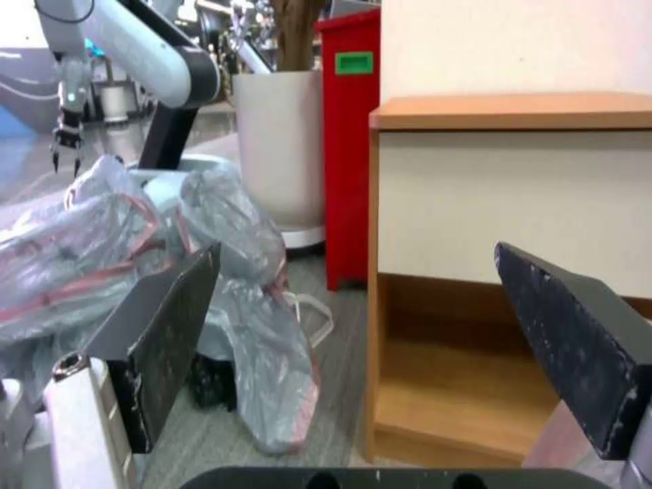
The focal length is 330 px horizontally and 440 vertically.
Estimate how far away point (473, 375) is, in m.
0.615
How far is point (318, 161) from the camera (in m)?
1.054
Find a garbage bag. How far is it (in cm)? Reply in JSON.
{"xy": [252, 330], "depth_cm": 67.4}
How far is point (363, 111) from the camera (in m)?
0.850
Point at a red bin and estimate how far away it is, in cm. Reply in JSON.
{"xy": [352, 36], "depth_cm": 81.4}
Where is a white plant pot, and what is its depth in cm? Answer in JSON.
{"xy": [277, 104], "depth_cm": 97.9}
